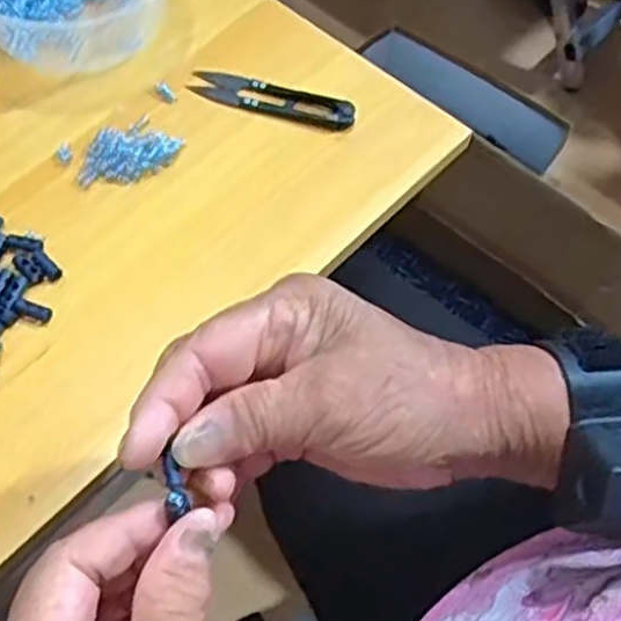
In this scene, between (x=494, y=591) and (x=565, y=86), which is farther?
(x=565, y=86)

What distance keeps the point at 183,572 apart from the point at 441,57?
905mm

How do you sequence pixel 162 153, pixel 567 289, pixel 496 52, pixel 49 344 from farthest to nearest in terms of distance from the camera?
pixel 496 52, pixel 567 289, pixel 162 153, pixel 49 344

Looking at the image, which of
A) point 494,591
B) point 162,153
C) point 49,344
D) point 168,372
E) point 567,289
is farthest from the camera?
point 567,289

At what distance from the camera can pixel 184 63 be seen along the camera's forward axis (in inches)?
19.70

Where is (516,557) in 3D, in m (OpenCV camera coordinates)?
(0.086, 0.103, 0.344)

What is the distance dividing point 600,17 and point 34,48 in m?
1.022

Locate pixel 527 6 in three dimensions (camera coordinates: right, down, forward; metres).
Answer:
(0.333, -0.467, 1.260)

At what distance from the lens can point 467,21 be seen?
4.097ft

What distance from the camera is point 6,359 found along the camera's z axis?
1.301 feet

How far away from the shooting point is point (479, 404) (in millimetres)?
284

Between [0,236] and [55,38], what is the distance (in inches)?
5.53

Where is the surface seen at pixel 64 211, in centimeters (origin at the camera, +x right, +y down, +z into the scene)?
(-13.4, -5.4, 44.0)

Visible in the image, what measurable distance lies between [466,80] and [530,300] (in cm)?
30.7

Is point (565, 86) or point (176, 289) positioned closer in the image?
point (176, 289)

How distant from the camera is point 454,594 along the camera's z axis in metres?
0.347

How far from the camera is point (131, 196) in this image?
45.0cm

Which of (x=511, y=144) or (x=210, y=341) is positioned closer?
(x=210, y=341)

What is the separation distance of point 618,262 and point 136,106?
20.18 inches

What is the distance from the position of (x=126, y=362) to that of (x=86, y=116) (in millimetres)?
168

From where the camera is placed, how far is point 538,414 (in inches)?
11.27

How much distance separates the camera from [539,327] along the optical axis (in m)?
0.933

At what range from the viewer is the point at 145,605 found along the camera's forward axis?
248 mm
